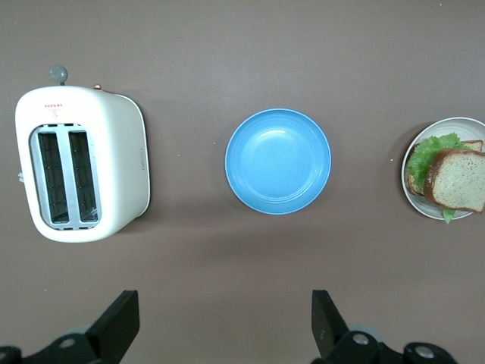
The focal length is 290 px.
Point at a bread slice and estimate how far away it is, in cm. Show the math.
Position in the image: (455, 177)
Opposite edges: (452, 208), (460, 150)
Size in pixels = √((460 − 452)² + (208 − 150)²) = 59 px
Real size ≈ 10.6 cm
Depth = focal length × real size ÷ size in pixels = 290 × 10.6 ÷ 59 = 52.1 cm
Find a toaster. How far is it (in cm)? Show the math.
Position in the image: (81, 136)
Opposite edges: (75, 86), (94, 240)
Size in pixels = √((94 − 75)² + (240 − 86)²) = 155 px
Real size ≈ 21.6 cm
Depth = focal length × real size ÷ size in pixels = 290 × 21.6 ÷ 155 = 40.4 cm
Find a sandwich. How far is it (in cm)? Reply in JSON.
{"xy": [445, 166], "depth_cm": 50.4}
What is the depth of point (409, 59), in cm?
54.2
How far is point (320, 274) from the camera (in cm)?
61.4
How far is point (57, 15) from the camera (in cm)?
51.6
